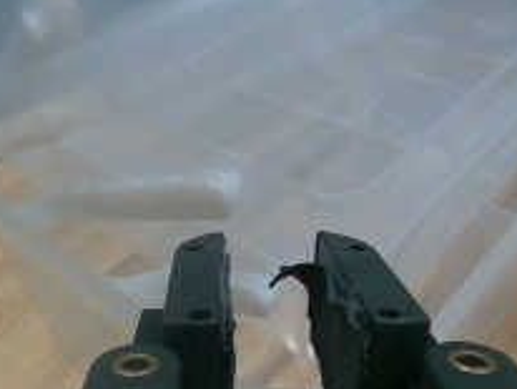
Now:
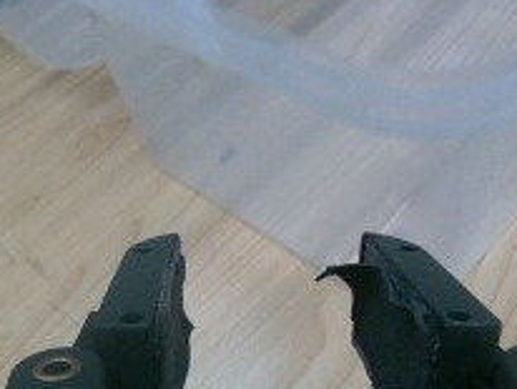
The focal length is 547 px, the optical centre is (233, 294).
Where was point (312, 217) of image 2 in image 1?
out of view
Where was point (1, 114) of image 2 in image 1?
out of view
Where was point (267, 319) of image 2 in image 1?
out of view
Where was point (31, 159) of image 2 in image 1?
out of view
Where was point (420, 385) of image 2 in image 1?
on the gripper
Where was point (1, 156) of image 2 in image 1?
out of view
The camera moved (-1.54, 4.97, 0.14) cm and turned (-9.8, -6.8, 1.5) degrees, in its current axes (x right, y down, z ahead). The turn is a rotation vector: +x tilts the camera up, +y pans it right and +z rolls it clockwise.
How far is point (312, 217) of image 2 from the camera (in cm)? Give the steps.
Match in image 1: out of view, so can't triangulate
Estimated depth ≈ 23.4 cm
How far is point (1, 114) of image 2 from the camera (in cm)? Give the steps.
Match in image 1: out of view, so can't triangulate
Estimated depth ≈ 33.2 cm
